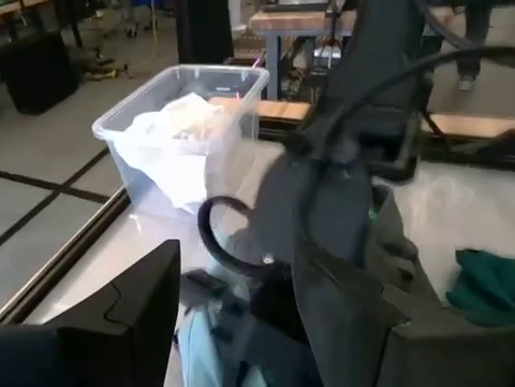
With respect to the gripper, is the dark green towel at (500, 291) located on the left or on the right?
right
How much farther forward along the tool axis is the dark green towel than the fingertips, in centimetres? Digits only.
18.5
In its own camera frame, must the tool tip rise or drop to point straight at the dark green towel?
down
